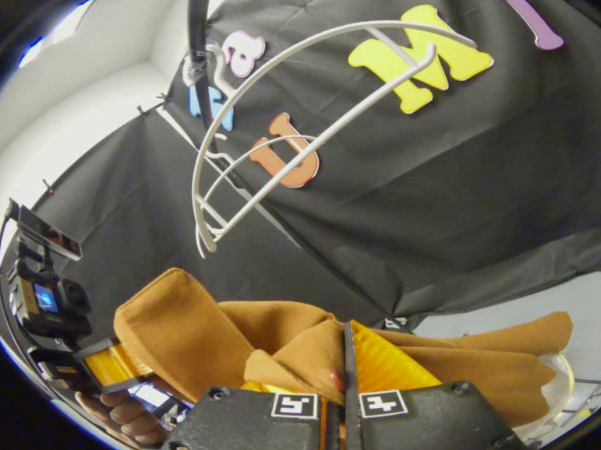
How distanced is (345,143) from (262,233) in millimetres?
535

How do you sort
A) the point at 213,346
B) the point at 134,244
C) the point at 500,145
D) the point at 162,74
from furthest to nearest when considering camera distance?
the point at 134,244, the point at 162,74, the point at 500,145, the point at 213,346

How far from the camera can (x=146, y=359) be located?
12.7 centimetres

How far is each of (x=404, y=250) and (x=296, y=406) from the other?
3.322 feet

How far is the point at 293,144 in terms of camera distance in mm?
897

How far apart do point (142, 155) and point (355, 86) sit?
101.4 centimetres

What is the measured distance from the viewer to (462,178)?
67.9 cm

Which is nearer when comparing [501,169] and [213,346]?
[213,346]

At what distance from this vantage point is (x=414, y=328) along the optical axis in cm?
126.6

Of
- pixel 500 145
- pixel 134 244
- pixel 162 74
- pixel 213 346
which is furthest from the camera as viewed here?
pixel 134 244

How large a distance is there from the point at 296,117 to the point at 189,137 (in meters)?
0.617

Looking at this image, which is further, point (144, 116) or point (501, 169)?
point (144, 116)

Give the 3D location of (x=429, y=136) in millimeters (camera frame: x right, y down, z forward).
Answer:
(384, -312, 651)

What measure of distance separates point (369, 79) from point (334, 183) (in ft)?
1.492

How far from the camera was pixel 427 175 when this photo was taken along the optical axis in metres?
0.735

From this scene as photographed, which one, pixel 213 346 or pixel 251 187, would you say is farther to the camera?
pixel 251 187

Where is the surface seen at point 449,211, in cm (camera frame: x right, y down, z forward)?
(52.6, -5.7, 77.9)

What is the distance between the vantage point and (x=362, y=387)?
7.8 cm

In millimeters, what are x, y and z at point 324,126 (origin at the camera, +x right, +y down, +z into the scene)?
(74, -380, 791)

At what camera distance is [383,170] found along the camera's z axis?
31.55 inches

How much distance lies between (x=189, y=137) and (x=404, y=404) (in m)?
1.334

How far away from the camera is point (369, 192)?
2.904 ft

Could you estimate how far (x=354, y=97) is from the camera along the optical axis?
0.680m
